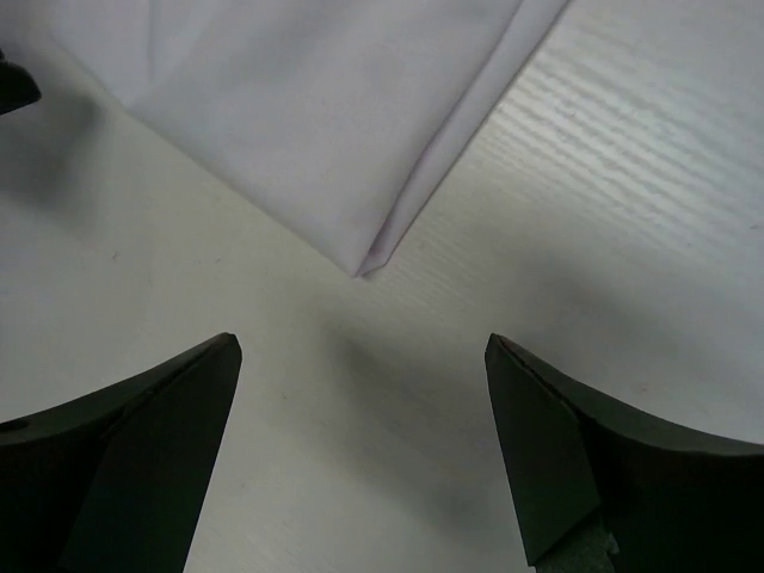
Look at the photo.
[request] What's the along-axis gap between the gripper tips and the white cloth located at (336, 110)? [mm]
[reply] 105 mm
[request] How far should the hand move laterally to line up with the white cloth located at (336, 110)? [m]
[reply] Left: 0.014 m
